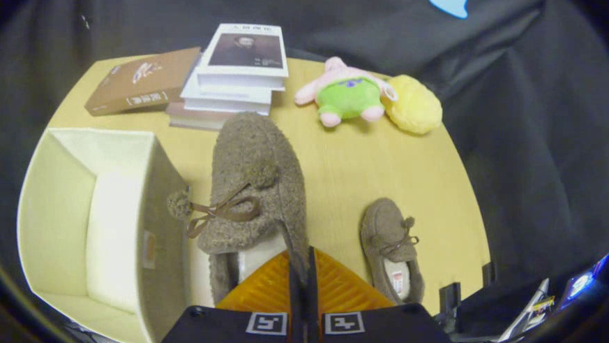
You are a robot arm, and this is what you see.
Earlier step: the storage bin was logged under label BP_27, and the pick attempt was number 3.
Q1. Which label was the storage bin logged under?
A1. BP_27

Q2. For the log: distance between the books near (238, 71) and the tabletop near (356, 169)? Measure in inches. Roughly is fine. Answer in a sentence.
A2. The distance of the books near (238, 71) from the tabletop near (356, 169) is about 12 inches.

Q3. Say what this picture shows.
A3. A gripper is picking up one of a pair of brown slippers from a table that also holds a bin, some books and soft items.

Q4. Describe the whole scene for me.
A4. A gripper holds a brown fuzzy slipper with a bow and pom-poms over a light wooden table, and a matching slipper rests on the table to the right. An open cream-colored bin stands on the left, with books, a pink and green plush toy and a fluffy yellow item along the back. Dark fabric surrounds the table.

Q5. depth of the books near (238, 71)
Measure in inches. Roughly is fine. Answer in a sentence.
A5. Looking through the camera, the books near (238, 71) are about 14 inches away.

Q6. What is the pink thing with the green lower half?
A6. It is a plush toy that looks like a pink starfish character wearing green shorts.

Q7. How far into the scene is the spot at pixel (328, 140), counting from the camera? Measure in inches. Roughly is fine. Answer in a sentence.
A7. From the lens, the spot at pixel (328, 140) is about 18 inches away.

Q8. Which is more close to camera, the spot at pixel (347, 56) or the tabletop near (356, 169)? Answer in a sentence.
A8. Of the spot at pixel (347, 56) and the tabletop near (356, 169), the camera is closer to the tabletop near (356, 169).

